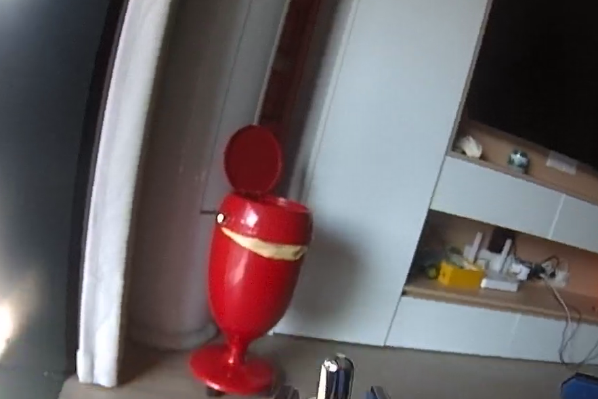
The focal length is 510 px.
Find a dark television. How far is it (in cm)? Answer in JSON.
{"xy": [597, 80], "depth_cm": 177.1}
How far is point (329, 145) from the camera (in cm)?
159.2
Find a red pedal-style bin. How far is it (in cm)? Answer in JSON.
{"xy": [257, 263], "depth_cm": 121.0}
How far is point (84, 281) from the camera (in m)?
1.13
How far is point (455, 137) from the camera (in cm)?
174.4
